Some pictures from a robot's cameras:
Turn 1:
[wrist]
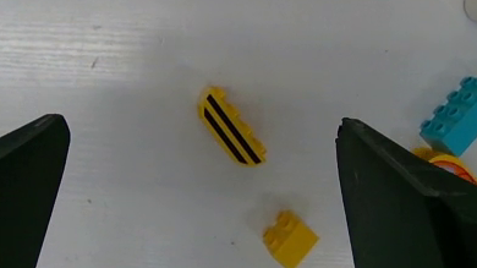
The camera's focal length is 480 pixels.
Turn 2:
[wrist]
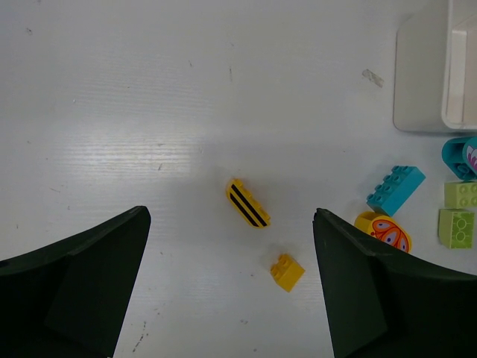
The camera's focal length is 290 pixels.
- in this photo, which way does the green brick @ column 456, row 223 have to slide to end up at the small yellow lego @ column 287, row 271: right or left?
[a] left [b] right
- [a]
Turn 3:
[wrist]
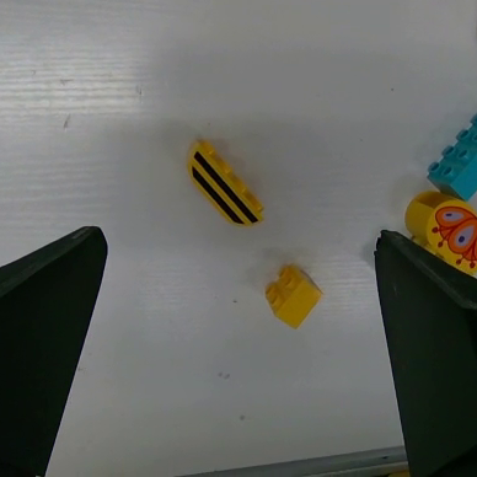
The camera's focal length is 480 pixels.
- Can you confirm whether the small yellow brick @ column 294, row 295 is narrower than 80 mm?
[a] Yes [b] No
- [a]
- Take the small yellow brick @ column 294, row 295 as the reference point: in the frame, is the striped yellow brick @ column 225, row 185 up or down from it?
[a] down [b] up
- [b]
